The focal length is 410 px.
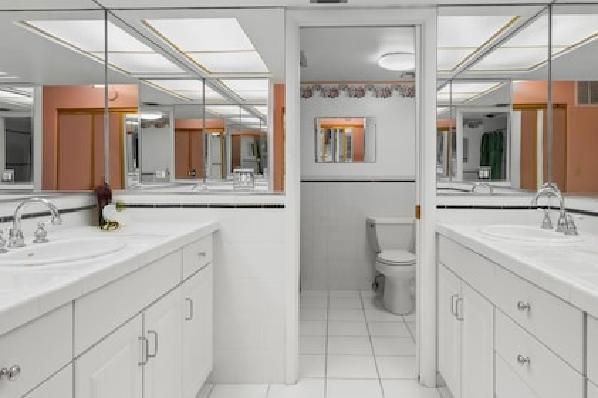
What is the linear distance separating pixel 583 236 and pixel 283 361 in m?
1.67

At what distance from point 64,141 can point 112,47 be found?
646 millimetres

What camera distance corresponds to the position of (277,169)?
7.94 feet

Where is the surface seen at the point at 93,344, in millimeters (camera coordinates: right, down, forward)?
(-576, 405, 1229)

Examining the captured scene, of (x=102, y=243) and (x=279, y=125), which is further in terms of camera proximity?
(x=279, y=125)

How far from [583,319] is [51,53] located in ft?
7.91

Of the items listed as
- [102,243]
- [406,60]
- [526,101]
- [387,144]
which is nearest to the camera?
[102,243]

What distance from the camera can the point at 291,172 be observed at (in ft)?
7.71

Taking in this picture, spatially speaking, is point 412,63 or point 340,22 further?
point 412,63

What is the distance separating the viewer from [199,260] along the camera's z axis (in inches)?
84.0

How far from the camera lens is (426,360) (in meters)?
2.38

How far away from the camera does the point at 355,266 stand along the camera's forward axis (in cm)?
409

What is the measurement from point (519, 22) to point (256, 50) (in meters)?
1.53

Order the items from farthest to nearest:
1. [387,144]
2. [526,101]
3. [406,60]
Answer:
[387,144] > [406,60] > [526,101]

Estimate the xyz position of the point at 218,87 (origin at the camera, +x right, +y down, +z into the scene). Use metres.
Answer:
(-0.51, -0.72, 2.62)

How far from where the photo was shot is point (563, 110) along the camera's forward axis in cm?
200

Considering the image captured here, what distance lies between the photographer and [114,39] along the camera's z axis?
91.0 inches

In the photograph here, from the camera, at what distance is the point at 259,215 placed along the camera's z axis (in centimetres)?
239

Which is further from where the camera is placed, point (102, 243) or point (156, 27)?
point (156, 27)

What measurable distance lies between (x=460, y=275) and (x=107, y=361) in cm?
150

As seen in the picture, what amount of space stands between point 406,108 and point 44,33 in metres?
3.02

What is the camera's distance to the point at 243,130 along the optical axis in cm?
260

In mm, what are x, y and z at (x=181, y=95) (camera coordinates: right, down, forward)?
(-725, -643, 2564)
